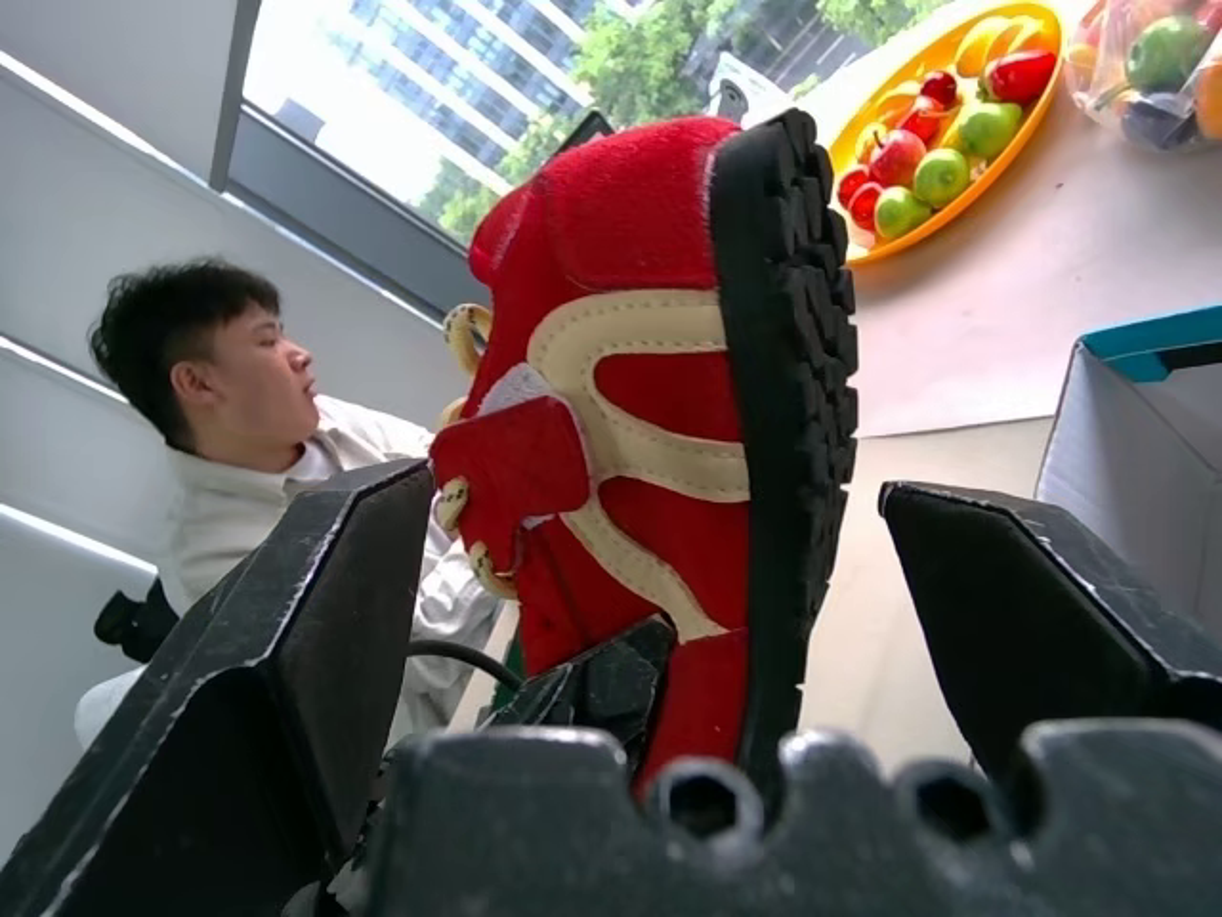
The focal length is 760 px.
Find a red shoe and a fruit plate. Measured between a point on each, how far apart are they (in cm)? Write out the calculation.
Red shoe: pixel (642, 459), depth ≈ 13.0 cm
Fruit plate: pixel (940, 56), depth ≈ 48.5 cm
Gap in the image plane ≈ 33.7 cm
Depth gap = 48.5 − 13.0 = 35.5 cm
Straight-line distance = √(gap in the image plane² + depth gap²) = √(33.7² + 35.5²) = 48.9 cm
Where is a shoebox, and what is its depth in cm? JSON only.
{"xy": [1135, 447], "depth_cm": 21.5}
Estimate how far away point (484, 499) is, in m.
0.152
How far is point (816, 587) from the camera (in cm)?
12.6
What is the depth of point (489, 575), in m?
0.160
